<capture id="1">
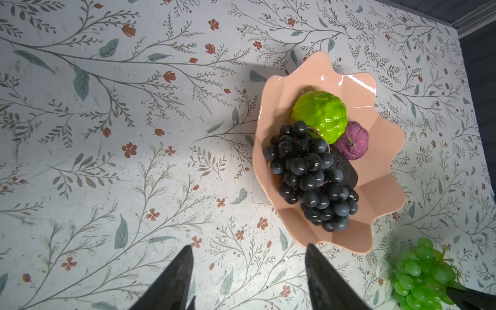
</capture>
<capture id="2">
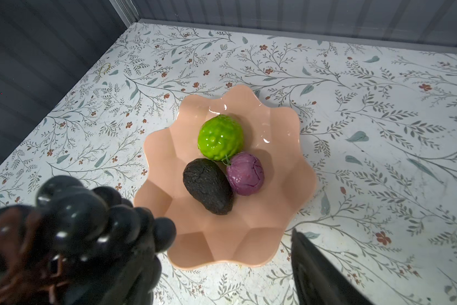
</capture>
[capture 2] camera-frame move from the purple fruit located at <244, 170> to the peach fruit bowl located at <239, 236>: 0.8 centimeters to the left, 7.7 centimeters down and 1.3 centimeters back
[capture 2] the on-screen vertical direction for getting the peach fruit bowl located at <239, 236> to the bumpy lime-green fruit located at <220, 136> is up
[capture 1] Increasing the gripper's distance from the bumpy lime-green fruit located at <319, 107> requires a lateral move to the left.
